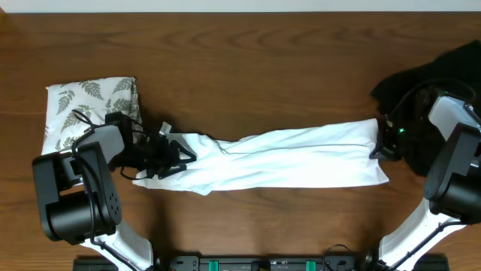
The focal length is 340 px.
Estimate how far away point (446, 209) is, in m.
0.55
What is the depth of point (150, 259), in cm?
68.2
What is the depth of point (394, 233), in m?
0.67
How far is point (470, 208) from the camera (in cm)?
50.4
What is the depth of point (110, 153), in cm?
62.2
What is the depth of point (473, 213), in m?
0.51
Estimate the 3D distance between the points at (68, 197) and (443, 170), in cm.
54.8
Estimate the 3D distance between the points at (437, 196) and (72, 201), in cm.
53.1
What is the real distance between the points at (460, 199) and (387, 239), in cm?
21.5
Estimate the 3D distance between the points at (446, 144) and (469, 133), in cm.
3.7
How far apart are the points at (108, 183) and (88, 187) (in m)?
0.03
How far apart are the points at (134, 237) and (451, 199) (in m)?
0.54
